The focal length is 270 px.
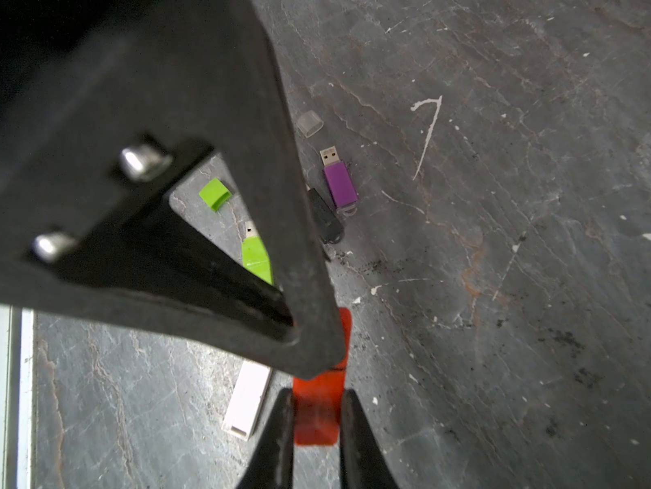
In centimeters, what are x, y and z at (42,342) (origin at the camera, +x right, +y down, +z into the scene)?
(-20.2, 6.5, 19.0)

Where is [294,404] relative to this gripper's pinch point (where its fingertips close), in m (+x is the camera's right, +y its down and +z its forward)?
(-0.009, -0.002, -0.006)

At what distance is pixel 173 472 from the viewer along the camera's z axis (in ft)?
0.536

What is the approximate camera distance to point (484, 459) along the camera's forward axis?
0.509 feet

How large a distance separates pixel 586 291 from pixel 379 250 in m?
0.129

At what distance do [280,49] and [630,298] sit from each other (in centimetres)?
30.2

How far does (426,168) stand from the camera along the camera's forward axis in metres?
0.202

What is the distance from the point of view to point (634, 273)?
174 millimetres

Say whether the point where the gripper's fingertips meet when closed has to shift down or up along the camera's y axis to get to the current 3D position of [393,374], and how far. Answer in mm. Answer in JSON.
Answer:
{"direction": "down", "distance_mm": 23}

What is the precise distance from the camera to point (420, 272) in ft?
0.601

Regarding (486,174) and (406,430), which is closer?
(406,430)

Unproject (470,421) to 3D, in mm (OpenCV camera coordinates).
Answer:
(84, 95, 160)

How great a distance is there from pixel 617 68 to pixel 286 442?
31.9cm

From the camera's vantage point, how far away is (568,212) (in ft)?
0.612

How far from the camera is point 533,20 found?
0.227 meters

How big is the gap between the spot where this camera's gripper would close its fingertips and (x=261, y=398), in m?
0.091

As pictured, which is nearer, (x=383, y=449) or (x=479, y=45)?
(x=383, y=449)

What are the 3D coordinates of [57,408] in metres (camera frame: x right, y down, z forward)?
(-0.178, 0.102, 0.177)

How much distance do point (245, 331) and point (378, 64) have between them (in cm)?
23.5

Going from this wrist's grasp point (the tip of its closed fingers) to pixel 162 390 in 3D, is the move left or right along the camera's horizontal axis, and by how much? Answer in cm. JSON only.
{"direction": "left", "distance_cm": 10.5}

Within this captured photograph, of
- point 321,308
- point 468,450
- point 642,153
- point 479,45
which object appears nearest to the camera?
point 321,308

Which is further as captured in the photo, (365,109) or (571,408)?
(365,109)

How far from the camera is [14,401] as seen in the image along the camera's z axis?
18.1 cm

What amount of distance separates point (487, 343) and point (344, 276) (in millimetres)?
96

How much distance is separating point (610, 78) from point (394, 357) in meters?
0.251

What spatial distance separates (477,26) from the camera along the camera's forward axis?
0.230 m

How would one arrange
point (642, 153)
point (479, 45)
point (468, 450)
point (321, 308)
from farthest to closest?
point (479, 45) > point (642, 153) > point (468, 450) > point (321, 308)
